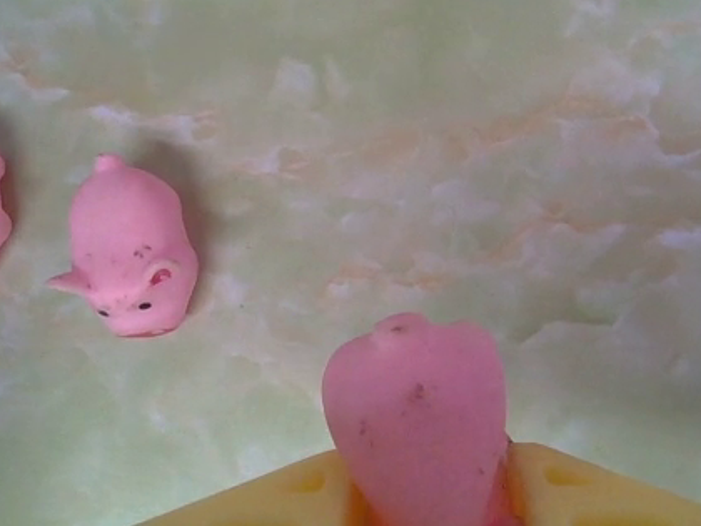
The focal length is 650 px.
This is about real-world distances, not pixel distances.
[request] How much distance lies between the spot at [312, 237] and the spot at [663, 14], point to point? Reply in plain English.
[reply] The Euclidean distance from the spot at [312, 237] to the spot at [663, 14] measures 12.7 centimetres.
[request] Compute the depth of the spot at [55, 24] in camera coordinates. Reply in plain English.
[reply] The distance between the camera and the spot at [55, 24] comes out to 21.7 centimetres.
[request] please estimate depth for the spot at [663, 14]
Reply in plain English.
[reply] Measured from the camera, the spot at [663, 14] is 18.5 centimetres away.
